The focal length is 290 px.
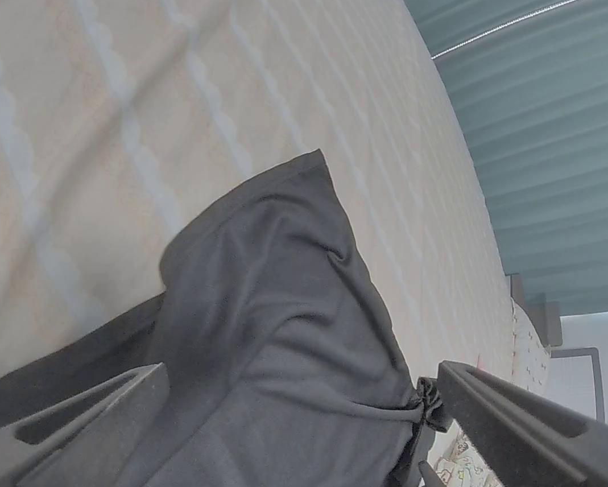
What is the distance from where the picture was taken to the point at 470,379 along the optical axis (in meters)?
0.08

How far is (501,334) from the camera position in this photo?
96.7cm

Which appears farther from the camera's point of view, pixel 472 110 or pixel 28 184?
pixel 472 110

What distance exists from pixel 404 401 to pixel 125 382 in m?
0.36

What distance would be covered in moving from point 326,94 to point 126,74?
0.24 meters

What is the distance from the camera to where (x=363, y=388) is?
286 mm

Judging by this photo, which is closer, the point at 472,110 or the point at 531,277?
the point at 472,110

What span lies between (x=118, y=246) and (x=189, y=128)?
3.84 inches

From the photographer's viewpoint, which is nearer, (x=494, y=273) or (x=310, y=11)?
(x=310, y=11)

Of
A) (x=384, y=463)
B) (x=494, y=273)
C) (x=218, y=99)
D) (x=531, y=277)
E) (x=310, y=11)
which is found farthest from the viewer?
(x=531, y=277)

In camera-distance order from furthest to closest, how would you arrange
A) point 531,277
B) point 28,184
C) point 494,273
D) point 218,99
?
1. point 531,277
2. point 494,273
3. point 218,99
4. point 28,184

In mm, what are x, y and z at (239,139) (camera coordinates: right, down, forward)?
(-52, -84, 227)

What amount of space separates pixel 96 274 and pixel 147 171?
70 millimetres

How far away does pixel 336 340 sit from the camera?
0.874ft

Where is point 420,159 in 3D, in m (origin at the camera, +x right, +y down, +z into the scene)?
(0.230, -0.164, 0.545)

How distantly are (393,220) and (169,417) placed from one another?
35.4 centimetres

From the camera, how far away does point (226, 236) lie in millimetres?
199

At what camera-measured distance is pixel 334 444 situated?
0.809 feet

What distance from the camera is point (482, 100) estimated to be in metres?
1.20

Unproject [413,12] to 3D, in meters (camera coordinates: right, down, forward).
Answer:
(0.528, -1.083, 1.113)

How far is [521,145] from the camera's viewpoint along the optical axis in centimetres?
119.8

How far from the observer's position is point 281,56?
0.28m

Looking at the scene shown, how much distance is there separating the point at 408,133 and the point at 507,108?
1074 mm
